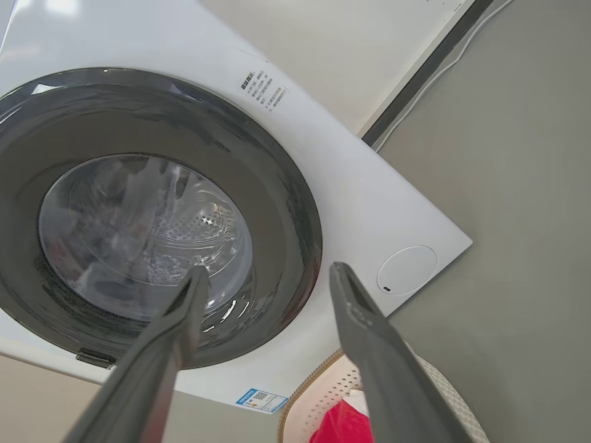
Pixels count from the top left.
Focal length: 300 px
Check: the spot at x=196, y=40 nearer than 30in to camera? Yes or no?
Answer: Yes.
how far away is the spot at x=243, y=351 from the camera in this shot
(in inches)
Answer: 20.4in.
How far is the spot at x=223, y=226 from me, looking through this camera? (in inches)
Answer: 18.0in.
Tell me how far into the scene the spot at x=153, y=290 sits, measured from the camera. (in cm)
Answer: 49.1cm.
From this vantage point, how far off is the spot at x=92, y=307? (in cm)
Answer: 45.0cm.
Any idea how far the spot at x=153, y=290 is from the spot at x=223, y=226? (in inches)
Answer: 6.7in.
